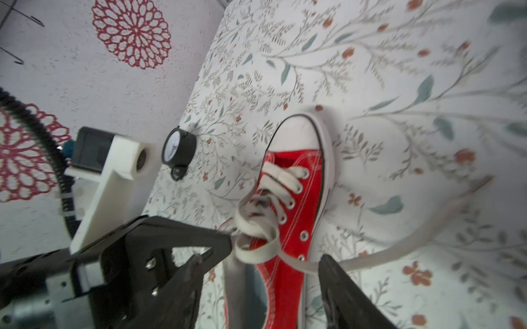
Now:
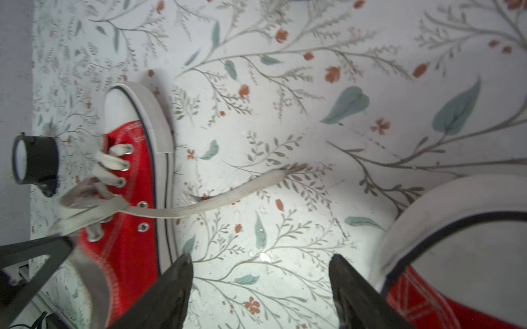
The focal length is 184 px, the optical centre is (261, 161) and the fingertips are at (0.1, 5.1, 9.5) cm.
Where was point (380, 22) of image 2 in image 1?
out of view
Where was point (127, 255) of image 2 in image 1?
[285, 285]
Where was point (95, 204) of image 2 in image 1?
[268, 216]
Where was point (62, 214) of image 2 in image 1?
[236, 215]
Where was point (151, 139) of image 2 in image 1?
[325, 171]
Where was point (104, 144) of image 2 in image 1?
[272, 160]
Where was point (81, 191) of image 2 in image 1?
[252, 198]
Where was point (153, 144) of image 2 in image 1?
[325, 176]
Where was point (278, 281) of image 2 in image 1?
out of view
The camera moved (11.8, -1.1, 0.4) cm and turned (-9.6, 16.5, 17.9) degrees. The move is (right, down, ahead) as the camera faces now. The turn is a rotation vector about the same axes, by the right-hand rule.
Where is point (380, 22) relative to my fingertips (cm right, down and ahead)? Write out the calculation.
In image 1: out of view, so can't triangulate
Estimated depth ≈ 12.7 cm
Right of the camera ≈ 8.3 cm
Down from the camera ≈ -8.9 cm
From the fingertips = (right, down, depth) − fingertips = (8.3, -8.9, 12.7) − (0.1, 5.1, 9.5) = (8.2, -14.0, 3.2) cm
If I closed now, would that point be between the fingertips? no
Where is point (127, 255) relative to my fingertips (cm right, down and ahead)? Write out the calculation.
In image 1: (285, 285)
Lens distortion: small
Corrected for the turn = (285, 285) rotated by (9.6, -16.5, -17.9) degrees = (261, 239)
Disparity in x = 261 − 127 = 134 px
Pixels from centre = 261 − 261 = 0 px
Depth = (focal length × move right − pixels from centre × move ahead) / disparity = (184 × 11.8 − 0 × 0.4) / 134 = (2171.2 − 0) / 134 = 2171.2 / 134 = 16.2 cm
Right of the camera ≈ -11.8 cm
Down from the camera ≈ 7.8 cm
From the fingertips = (right, down, depth) − fingertips = (-11.8, 7.8, 16.2) − (0.1, 5.1, 9.5) = (-11.9, 2.7, 6.7) cm
If I closed now, would that point be between the fingertips? no
